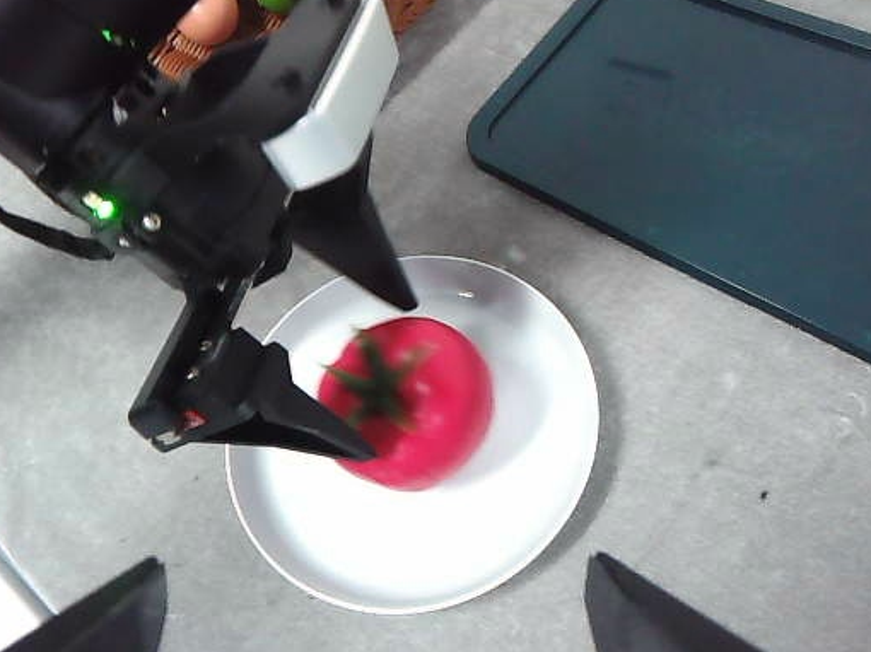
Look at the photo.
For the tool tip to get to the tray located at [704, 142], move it 17 cm right, 5 cm up and 32 cm forward.
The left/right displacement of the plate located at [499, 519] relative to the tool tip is 6 cm right.
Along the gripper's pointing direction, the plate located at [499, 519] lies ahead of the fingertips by 21 cm.
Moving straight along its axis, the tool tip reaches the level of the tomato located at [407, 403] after 20 cm.
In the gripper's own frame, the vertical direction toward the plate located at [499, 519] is down.
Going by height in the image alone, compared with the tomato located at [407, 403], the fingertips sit lower.
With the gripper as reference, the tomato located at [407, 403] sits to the right.
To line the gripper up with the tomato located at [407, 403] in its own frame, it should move 1 cm right and 5 cm down.
